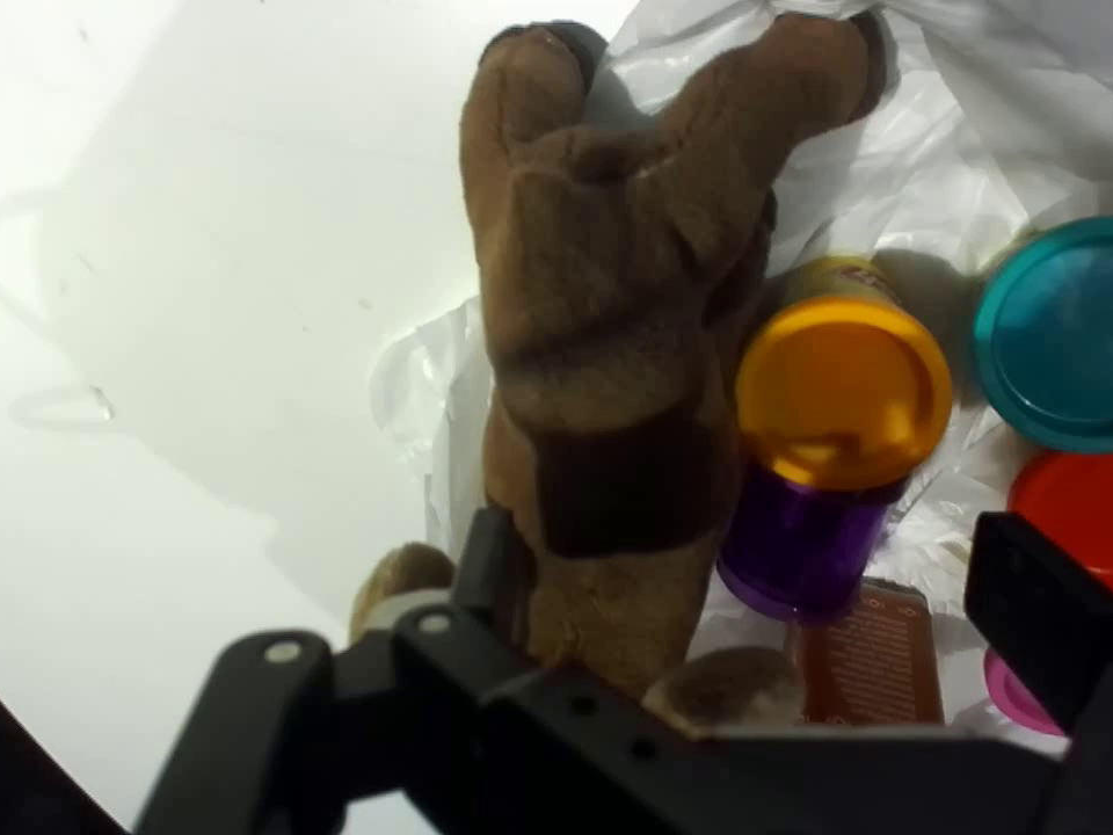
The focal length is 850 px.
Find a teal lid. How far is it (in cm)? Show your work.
Pixel: (1108, 322)
Endpoints: (1108, 217), (1108, 451)
Size in pixels = 451 − 217 = 234 px
Actual size ≈ 5.0 cm
Depth = focal length × actual size / size in pixels = 850 × 5.0 / 234 = 18.2 cm
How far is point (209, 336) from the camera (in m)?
0.317
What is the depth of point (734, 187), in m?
0.172
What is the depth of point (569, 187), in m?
0.168
